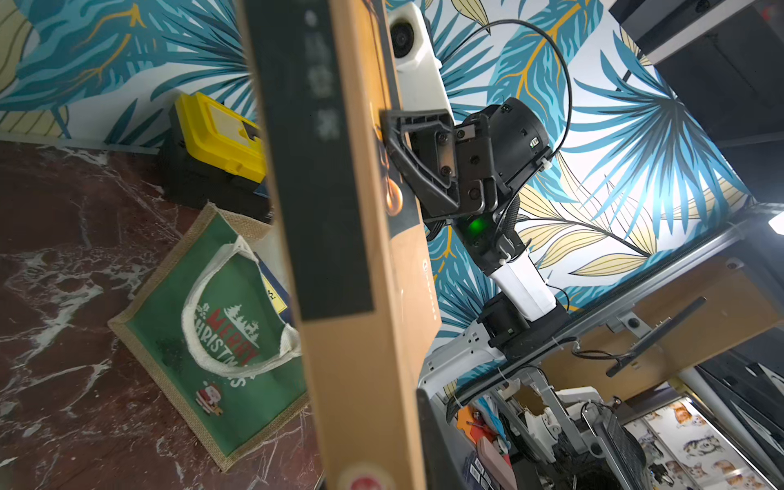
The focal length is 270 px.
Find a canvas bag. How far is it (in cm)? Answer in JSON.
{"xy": [205, 329], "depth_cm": 35.5}
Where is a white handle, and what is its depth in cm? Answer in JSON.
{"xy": [219, 370], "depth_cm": 32.7}
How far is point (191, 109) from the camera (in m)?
0.548
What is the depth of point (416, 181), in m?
0.153
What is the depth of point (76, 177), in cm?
46.6
